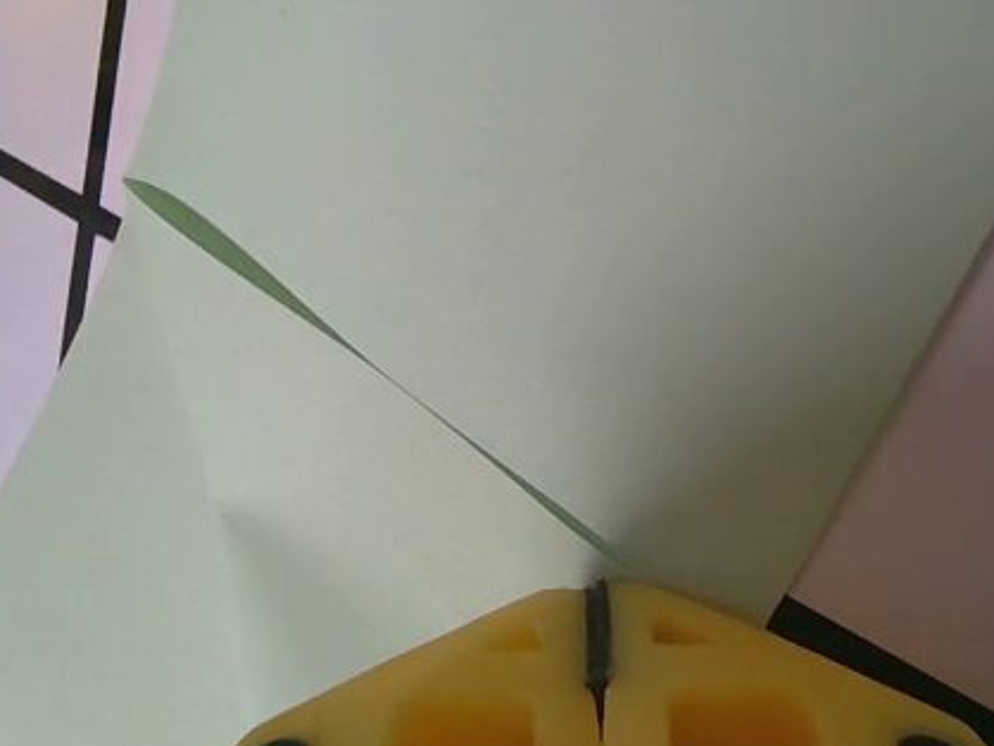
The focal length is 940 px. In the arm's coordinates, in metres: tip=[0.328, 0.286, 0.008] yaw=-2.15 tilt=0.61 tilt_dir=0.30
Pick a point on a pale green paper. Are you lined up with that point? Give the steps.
Pale green paper: pixel (626, 58)
Where the gripper would land if lowered vertically: (613, 632)
Offset right in the picture ≈ 0.003 m
Offset up in the picture ≈ 0.057 m
Picture right, in the arm's axes = (cos(yaw), sin(yaw)) = (cos(-2.15), sin(-2.15)) = (-0.547, -0.837)
Picture up, in the arm's axes = (-sin(yaw), cos(yaw)) = (0.837, -0.547)
Move = offset right × picture right + offset up × picture up = 0.003 × (-0.547, -0.837) + 0.057 × (0.837, -0.547) = (0.046, -0.034) m
Target = tip + move = (0.328, 0.286) + (0.046, -0.034) = (0.374, 0.252) m
Length of the move = √(0.046² + (-0.034)²) = 0.057 m
Lined up (within 0.02 m)? 0.057 ≥ 0.02, so no
